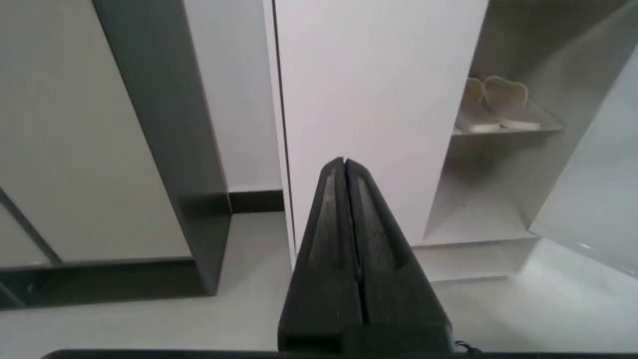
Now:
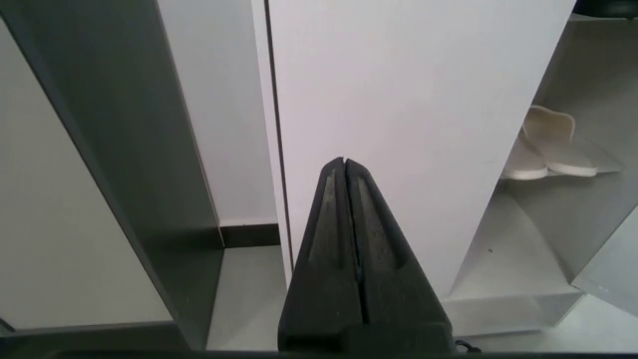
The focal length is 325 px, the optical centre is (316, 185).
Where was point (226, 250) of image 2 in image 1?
[233, 216]
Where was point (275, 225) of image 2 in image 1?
[279, 193]
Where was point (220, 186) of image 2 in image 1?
[229, 156]
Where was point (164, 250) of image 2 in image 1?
[186, 196]
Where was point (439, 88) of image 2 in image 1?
[400, 50]
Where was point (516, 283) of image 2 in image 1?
[483, 230]
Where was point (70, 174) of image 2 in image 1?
[119, 119]
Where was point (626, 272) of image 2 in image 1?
[569, 214]
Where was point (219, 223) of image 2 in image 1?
[228, 189]
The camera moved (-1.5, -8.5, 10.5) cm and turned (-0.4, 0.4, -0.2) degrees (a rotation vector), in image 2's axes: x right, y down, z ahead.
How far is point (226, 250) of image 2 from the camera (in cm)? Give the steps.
Same point in image 1: (233, 216)
Lens distortion: small
With the camera's turn undone = (233, 216) rotated by (0.4, -0.4, 0.2) degrees = (231, 213)
Shift in y = 213 - 250 = -37 px
Pixels from centre = 213 - 185 = 28 px
Depth = (focal length * move down - pixels from centre * move ahead) / shift = (325 * (-8.5) - 28 * 10.5) / (-37) = (-2762.5 - 294) / (-37) = -3056.5 / (-37) = 82.6 cm
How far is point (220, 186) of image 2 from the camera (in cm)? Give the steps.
Same point in image 1: (229, 156)
Lens distortion: small
With the camera's turn undone = (229, 156) rotated by (0.4, -0.4, 0.2) degrees = (227, 153)
Shift in y = 153 - 186 = -33 px
Pixels from centre = 153 - 185 = -32 px
Depth = (focal length * move down - pixels from centre * move ahead) / shift = (325 * (-8.5) - (-32) * 10.5) / (-33) = (-2762.5 - (-336)) / (-33) = -2426.5 / (-33) = 73.5 cm
